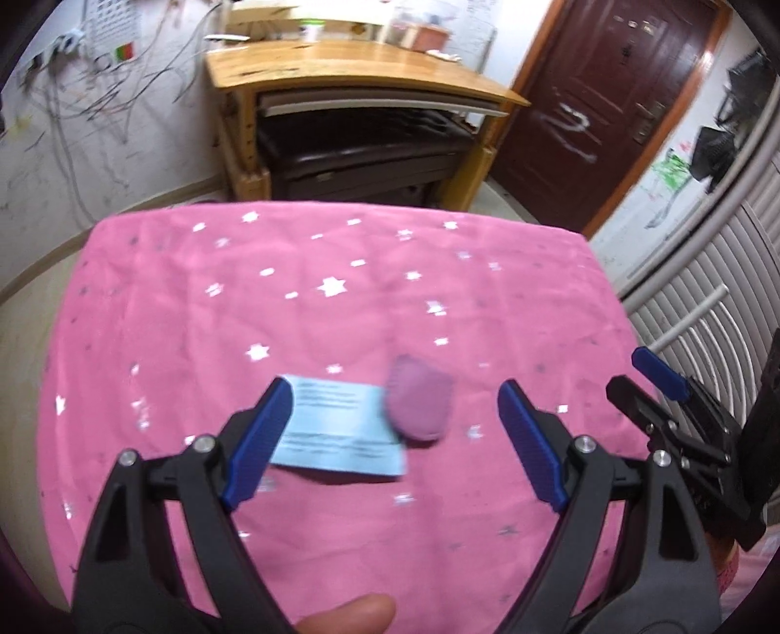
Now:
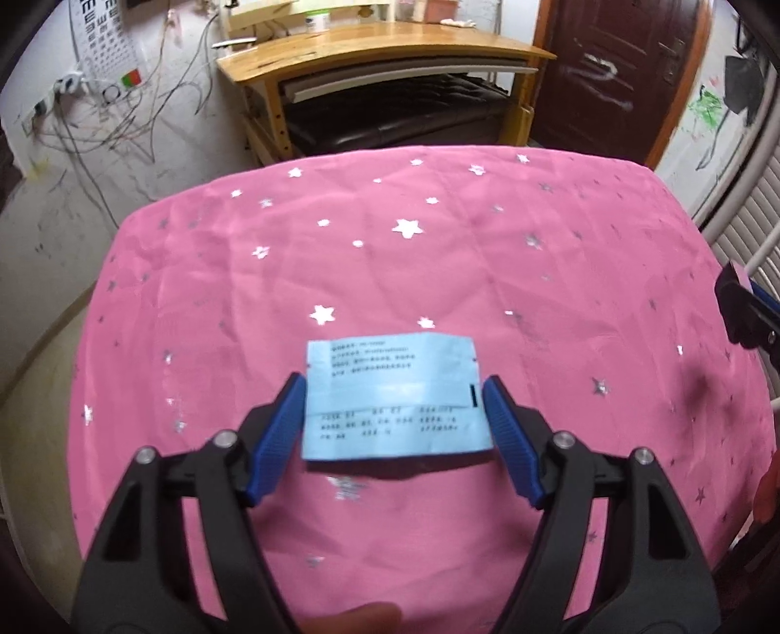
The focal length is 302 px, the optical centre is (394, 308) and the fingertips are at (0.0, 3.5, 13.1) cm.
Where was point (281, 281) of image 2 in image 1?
[228, 318]
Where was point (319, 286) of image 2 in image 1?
[257, 327]
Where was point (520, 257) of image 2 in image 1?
[422, 320]
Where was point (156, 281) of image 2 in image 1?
[124, 296]
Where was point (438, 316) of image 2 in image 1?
[344, 364]
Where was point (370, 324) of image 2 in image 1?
[292, 364]
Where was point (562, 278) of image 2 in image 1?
[455, 341]
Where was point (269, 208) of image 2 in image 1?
[224, 248]
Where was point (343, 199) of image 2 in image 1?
[285, 251]
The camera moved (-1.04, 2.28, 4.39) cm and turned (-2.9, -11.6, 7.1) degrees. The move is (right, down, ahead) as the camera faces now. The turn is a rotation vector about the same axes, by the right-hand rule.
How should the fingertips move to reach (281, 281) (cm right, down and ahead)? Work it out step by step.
Same point in image 1: (228, 318)
Lens distortion: too large to triangulate
Depth: about 15.0 cm
Right of the camera: about -5.9 cm
Down from the camera: about -1.4 cm
Offset = (right, down, depth) - fingertips = (-5.9, -1.4, 15.0) - (0.0, 3.5, 13.1) = (-5.9, -4.9, 1.9) cm
Between the fingers? no
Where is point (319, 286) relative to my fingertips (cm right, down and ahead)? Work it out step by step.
Same point in image 1: (257, 327)
Lens distortion: too large to triangulate
Depth: about 14.8 cm
Right of the camera = (x - centre x) * depth / focal length = (319 - 394) * 14.8 / 302 = -3.7 cm
Down from the camera = (y - centre y) * depth / focal length = (286 - 308) * 14.8 / 302 = -1.1 cm
Offset = (right, down, depth) - fingertips = (-3.7, -1.1, 14.8) - (0.0, 3.5, 13.1) = (-3.7, -4.6, 1.7) cm
Between the fingers? no
